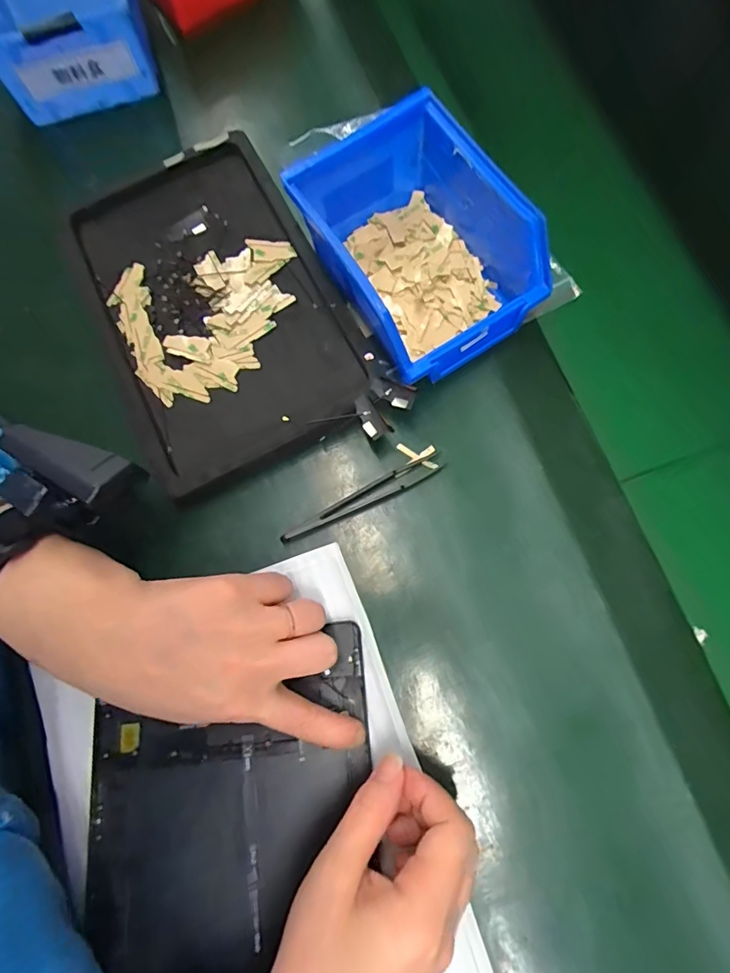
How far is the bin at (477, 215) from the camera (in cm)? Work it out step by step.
Edges: (360, 128), (502, 341)
Actual size across the view: about 16.3 cm
Apparent size = sqrt((502 - 360)^2 + (341 - 128)^2) = 256 px
Focal length: about 470 px
Distance from the camera = focal length * actual size / apparent size = 470 * 16.3 / 256 = 29.9 cm
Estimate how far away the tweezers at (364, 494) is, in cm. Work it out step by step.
Edges: (286, 544), (438, 453)
Actual size across the view: about 11.1 cm
Apparent size = sqrt((438 - 286)^2 + (544 - 453)^2) = 177 px
Distance from the camera = focal length * actual size / apparent size = 470 * 11.1 / 177 = 29.5 cm
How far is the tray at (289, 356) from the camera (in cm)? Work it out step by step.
Edges: (167, 160), (299, 445)
Actual size across the view: about 22.7 cm
Apparent size = sqrt((299 - 167)^2 + (445 - 160)^2) = 314 px
Distance from the camera = focal length * actual size / apparent size = 470 * 22.7 / 314 = 34.0 cm
